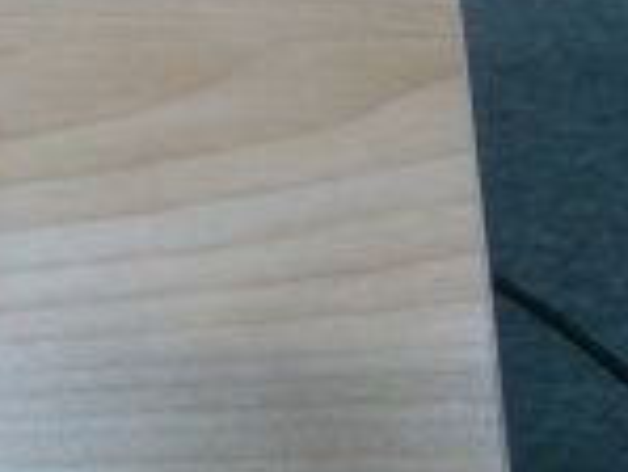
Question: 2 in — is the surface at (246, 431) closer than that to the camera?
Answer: No.

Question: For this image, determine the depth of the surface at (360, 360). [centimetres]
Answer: It's 13.7 cm away.

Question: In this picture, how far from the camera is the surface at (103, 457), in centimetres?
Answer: Estimated at 12.9 cm.

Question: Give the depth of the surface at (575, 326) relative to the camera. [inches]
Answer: That's 33.3 in.

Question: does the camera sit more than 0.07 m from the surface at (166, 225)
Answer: Yes.

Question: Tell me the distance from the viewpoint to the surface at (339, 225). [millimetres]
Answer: Depth: 152 mm.

